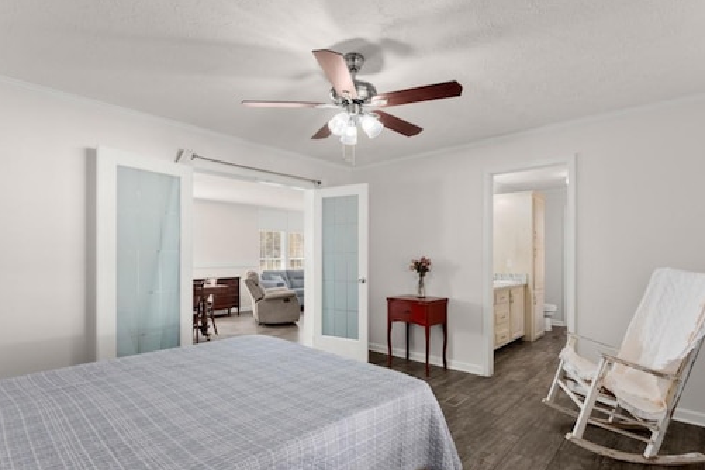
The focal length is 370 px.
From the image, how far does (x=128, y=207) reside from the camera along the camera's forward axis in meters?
3.02

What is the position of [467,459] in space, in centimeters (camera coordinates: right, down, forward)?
(72, 139, 222)

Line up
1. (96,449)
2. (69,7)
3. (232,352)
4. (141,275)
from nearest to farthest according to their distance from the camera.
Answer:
1. (96,449)
2. (69,7)
3. (232,352)
4. (141,275)

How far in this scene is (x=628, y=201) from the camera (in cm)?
293

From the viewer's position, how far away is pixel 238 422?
53.2 inches

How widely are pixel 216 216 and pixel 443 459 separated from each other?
7481 millimetres

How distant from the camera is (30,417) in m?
1.44

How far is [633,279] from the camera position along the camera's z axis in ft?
9.43

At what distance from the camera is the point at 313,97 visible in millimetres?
2800

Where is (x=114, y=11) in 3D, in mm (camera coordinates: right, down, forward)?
(-1142, -1072, 1872)

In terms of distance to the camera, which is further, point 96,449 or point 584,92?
point 584,92

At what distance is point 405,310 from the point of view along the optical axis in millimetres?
4035

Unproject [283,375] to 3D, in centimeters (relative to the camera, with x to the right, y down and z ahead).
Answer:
(-35, 71, 187)

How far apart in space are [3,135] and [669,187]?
480 cm

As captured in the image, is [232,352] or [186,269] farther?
[186,269]

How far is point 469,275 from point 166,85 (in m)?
3.21

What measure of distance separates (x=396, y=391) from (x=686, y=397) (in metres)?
2.57

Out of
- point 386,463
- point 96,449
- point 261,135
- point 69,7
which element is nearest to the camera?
point 96,449

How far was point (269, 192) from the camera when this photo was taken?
22.2 feet

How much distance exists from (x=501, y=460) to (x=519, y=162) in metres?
2.58

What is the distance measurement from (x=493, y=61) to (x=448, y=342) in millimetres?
2927

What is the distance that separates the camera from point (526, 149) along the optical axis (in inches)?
138

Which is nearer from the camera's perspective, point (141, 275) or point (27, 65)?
point (27, 65)
